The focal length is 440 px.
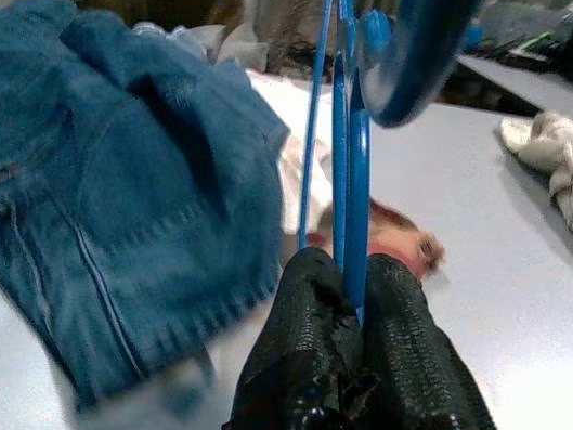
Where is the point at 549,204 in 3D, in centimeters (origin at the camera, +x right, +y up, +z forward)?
(30.0, 1.2, 48.5)

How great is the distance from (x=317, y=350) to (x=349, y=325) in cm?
1.1

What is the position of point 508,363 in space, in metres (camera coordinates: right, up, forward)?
(0.139, -0.093, 0.264)

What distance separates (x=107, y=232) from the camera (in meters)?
0.253

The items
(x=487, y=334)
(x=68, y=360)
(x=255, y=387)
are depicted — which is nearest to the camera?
(x=255, y=387)

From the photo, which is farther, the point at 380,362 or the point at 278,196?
the point at 278,196

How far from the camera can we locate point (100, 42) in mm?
344

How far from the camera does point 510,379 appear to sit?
0.253 metres

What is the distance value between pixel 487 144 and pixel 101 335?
0.606m

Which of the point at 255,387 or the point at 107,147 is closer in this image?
the point at 255,387

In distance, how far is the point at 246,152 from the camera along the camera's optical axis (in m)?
0.249

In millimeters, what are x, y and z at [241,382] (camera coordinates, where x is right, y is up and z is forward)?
(-7, -25, 65)

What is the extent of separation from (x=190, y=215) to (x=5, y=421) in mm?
132

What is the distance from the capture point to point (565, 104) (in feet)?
3.187

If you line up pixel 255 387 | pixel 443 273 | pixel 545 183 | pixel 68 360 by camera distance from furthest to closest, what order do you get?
1. pixel 545 183
2. pixel 443 273
3. pixel 68 360
4. pixel 255 387

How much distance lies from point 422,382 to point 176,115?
268mm

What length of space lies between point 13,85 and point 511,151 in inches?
23.29

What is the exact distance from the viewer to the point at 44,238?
25.3 cm

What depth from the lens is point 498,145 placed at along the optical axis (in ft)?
2.093

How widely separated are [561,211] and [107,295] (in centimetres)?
45.8

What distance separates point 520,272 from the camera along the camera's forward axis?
355mm

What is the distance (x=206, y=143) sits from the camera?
10.10 inches
